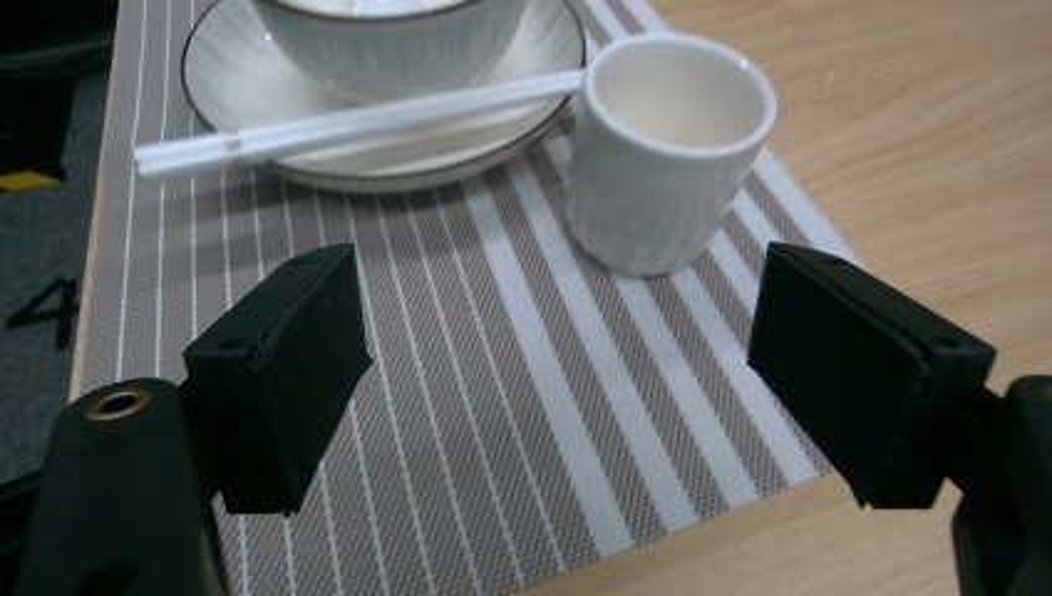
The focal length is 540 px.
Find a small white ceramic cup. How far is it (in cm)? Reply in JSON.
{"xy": [678, 100], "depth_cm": 21.1}
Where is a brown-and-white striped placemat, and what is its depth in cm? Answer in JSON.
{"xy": [564, 425], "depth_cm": 18.7}
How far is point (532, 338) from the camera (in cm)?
20.4
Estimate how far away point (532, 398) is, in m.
0.192
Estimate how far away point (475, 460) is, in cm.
18.0
